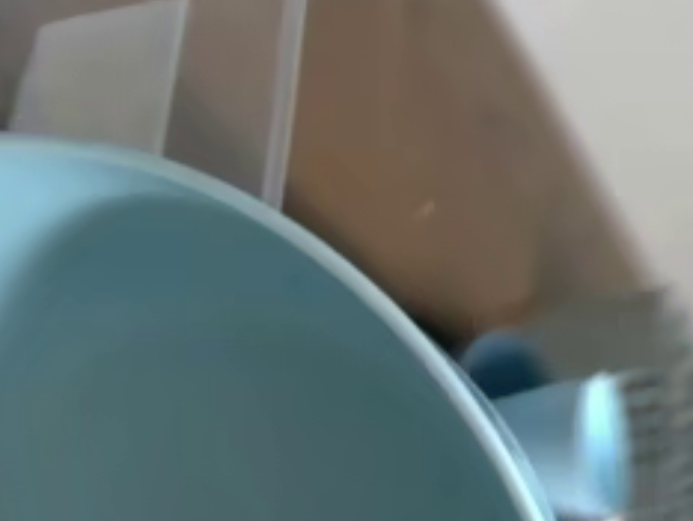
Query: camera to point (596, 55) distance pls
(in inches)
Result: 28.8 in, roughly.
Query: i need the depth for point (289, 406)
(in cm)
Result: Roughly 13.9 cm.
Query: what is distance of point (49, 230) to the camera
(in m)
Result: Somewhere near 0.134 m.
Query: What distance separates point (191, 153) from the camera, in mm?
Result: About 265 mm from the camera.
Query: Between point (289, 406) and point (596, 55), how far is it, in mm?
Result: Approximately 651 mm.
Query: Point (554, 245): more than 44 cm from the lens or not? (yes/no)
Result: Yes
